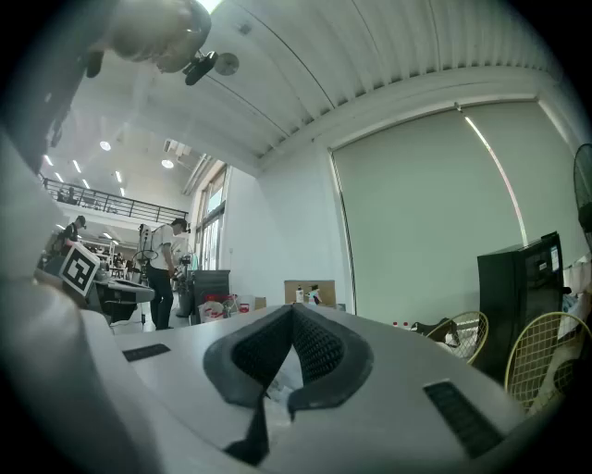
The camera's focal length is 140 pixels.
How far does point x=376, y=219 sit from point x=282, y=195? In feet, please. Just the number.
3.9

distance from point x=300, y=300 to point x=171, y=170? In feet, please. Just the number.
22.8

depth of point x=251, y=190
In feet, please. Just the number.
7.8

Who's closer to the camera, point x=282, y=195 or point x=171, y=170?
point x=282, y=195

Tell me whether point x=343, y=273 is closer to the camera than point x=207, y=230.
yep

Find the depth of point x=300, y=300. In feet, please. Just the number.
4.1

